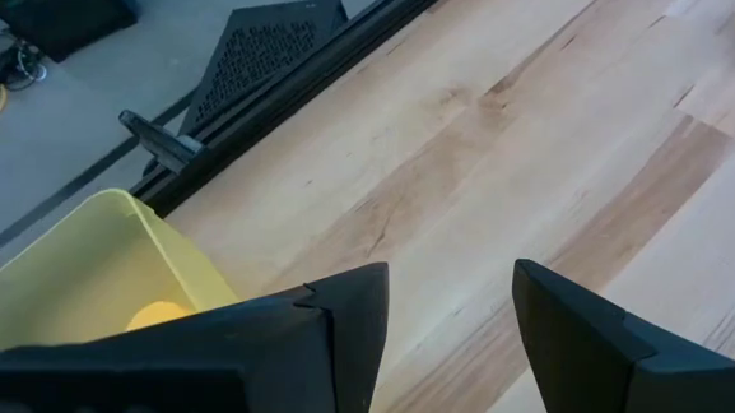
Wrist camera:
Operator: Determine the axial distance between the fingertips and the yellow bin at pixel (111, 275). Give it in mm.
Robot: 127mm
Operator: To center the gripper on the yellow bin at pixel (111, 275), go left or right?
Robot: left
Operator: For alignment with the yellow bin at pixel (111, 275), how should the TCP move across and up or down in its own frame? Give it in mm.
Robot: left 197mm, down 70mm
